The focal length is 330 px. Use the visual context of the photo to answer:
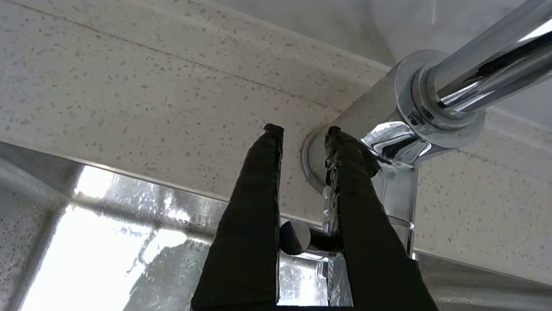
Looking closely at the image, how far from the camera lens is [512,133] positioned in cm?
25.5

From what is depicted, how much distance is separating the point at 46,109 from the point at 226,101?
0.105 meters

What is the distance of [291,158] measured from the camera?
0.216 meters

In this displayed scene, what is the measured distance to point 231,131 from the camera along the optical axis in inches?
8.30

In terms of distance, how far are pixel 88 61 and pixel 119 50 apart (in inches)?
0.76

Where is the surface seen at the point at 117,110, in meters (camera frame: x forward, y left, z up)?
(0.199, 0.096, 0.027)

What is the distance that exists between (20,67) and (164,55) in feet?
0.267

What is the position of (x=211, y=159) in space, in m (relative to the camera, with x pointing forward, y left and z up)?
(0.205, 0.040, -0.002)

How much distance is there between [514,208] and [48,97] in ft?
1.053

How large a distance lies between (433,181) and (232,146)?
0.143 m

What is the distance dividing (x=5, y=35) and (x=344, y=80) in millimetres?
213

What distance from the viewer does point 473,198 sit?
239 mm

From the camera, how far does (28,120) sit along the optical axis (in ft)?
0.608

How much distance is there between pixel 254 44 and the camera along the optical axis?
227mm

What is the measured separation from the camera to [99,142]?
0.633 ft

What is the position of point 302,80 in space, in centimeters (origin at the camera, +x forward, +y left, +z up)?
(22.9, -1.8, 5.1)

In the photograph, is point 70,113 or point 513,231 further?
point 513,231

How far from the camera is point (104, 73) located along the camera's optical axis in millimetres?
201

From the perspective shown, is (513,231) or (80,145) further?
(513,231)

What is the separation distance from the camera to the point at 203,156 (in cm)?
20.4
